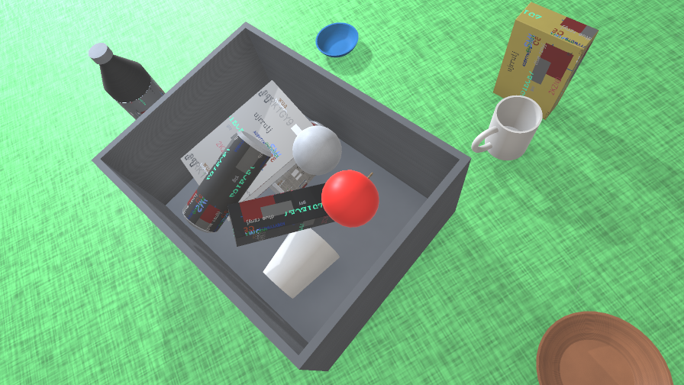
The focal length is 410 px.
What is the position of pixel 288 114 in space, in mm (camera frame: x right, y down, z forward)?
(-80, -115, 601)

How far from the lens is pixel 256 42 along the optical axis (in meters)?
0.631

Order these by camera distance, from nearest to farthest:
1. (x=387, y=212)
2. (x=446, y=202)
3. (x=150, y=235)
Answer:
(x=446, y=202), (x=387, y=212), (x=150, y=235)

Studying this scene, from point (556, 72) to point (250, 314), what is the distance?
1.728ft

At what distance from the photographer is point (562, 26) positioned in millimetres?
544

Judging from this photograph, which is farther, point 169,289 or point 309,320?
point 169,289

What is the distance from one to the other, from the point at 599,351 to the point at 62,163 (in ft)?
3.083

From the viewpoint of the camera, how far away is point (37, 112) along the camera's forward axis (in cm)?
84.2

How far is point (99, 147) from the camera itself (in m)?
0.780

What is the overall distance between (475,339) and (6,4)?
1297 mm

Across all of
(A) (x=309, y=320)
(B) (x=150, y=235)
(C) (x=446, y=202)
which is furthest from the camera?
(B) (x=150, y=235)

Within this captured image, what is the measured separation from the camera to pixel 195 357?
593 mm

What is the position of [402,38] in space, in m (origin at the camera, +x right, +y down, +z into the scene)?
(0.117, -0.298, 0.785)

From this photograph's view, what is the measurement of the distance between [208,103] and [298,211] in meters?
0.255

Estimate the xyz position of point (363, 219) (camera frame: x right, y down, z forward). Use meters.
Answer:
(0.026, 0.033, 0.488)

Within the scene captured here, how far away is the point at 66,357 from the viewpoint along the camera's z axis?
2.034 feet

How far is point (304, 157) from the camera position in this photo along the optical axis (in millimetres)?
524

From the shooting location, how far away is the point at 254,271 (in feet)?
2.069

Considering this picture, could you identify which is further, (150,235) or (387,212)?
(150,235)

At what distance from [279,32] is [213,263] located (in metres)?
0.527

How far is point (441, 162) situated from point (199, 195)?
0.309 metres

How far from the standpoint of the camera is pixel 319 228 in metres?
0.645
